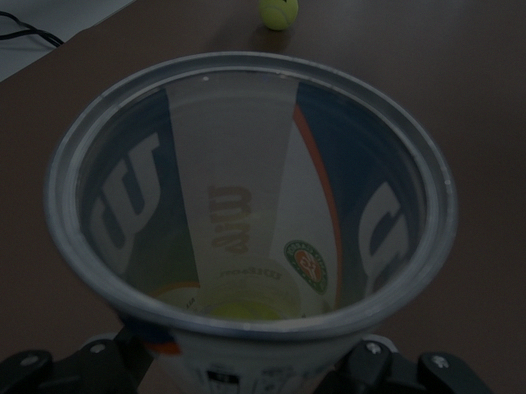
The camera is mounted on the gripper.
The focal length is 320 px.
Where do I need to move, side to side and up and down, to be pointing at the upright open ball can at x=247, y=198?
1mm to the right; 63mm up
